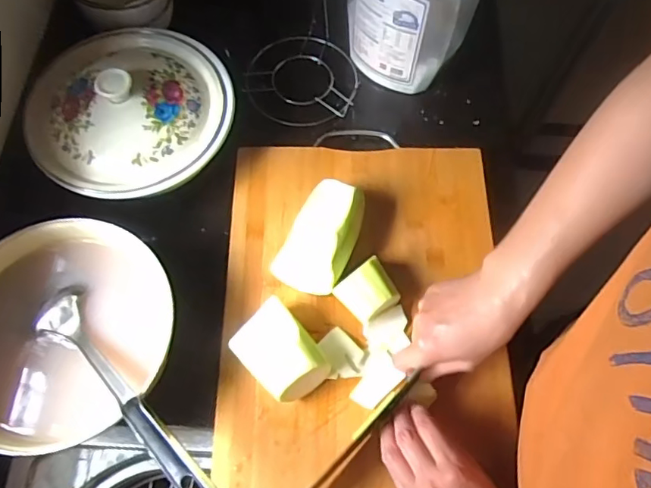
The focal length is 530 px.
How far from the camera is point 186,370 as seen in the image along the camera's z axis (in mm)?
556

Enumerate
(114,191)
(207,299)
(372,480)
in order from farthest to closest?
(207,299), (114,191), (372,480)

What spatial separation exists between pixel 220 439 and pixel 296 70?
463 mm

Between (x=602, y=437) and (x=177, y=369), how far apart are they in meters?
0.40

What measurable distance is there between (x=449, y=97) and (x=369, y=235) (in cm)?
24.0

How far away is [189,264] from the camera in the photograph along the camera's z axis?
60.0cm

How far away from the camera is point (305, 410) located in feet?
1.67

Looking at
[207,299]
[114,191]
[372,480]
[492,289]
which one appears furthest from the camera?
[207,299]

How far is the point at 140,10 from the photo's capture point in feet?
2.05

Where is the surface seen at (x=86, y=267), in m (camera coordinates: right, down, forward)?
(-0.224, 0.022, 0.497)

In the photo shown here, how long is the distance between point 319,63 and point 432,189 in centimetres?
24.5

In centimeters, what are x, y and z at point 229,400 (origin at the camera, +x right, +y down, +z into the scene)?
(-9.3, 15.1, 51.2)

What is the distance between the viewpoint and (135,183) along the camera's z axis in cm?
54.1

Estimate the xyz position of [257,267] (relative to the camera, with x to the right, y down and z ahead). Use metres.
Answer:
(-0.073, 0.025, 0.566)

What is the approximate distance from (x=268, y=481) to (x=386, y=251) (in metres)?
0.26

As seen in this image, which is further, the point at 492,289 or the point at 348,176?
the point at 348,176

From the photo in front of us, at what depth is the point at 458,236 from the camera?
586 millimetres

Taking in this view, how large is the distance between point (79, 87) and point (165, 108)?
9.4cm

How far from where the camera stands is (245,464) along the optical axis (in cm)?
49.1

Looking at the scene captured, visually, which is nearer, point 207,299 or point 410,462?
point 410,462

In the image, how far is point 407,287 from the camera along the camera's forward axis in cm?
56.4

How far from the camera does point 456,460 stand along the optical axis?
41.7cm
